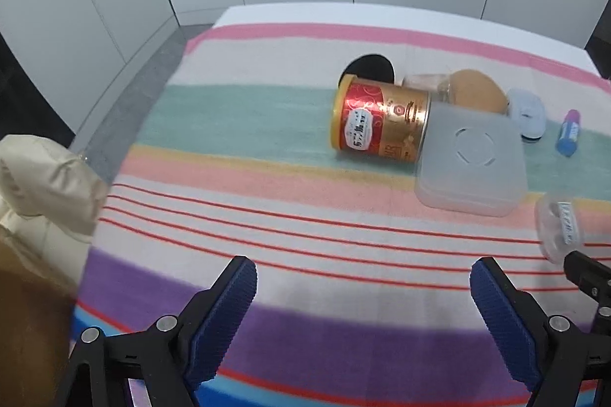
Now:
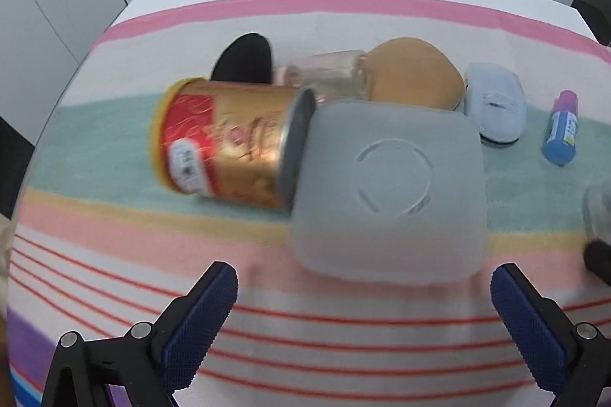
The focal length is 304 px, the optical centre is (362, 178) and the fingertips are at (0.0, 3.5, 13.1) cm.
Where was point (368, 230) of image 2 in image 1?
[464, 172]
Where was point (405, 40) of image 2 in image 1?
[471, 71]
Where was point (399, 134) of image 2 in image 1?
[476, 124]
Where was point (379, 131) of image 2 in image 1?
[465, 121]
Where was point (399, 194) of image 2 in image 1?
[479, 155]
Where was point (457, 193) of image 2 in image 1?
[509, 158]
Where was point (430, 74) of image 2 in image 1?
[487, 93]
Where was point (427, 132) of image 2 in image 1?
[491, 125]
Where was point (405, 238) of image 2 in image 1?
[484, 178]
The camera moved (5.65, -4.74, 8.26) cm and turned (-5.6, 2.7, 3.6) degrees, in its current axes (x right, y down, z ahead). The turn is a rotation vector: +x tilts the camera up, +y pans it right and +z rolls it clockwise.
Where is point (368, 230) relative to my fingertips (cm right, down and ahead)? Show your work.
Match in image 1: (464, 172)
Lens distortion: small
Corrected for the turn = (464, 172) rotated by (5.6, -2.7, -3.6) degrees = (448, 137)
Disparity in y = 137 - 230 = -93 px
Pixels from centre = 137 - 178 = -41 px
Depth = (focal length · move down - pixels from centre · move ahead) / disparity = (304 · (-4.74) - (-41) · 8.26) / (-93) = (-1440.96 - (-338.66)) / (-93) = -1102.3 / (-93) = 11.9 cm
Right of the camera = (x - centre x) · depth / focal length = (368 - 362) · 11.9 / 304 = 0.2 cm
Down from the camera = (y - centre y) · depth / focal length = (230 - 178) · 11.9 / 304 = 2.0 cm
From the fingertips = (right, down, depth) - fingertips = (0.2, 2.0, 11.9) - (0.0, 3.5, 13.1) = (0.2, -1.5, -1.2) cm
Is that point where the fingertips would close? maybe
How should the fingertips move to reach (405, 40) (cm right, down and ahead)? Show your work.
Match in image 1: (471, 71)
Lens distortion: too large to triangulate
Depth by eye ≈ 17.3 cm
Right of the camera ≈ 2.7 cm
Down from the camera ≈ -8.6 cm
From the fingertips = (right, down, depth) - fingertips = (2.7, -8.6, 17.3) - (0.0, 3.5, 13.1) = (2.7, -12.1, 4.2) cm
Is that point where the fingertips would close? no
